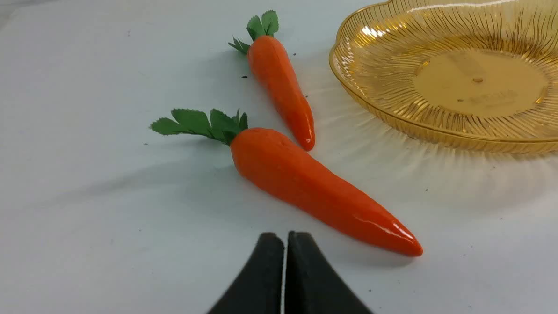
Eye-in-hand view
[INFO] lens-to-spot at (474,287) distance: 23 centimetres
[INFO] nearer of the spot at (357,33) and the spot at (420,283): The spot at (420,283)
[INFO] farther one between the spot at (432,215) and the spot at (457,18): The spot at (457,18)
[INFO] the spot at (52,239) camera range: 29 centimetres
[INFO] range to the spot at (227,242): 27 centimetres
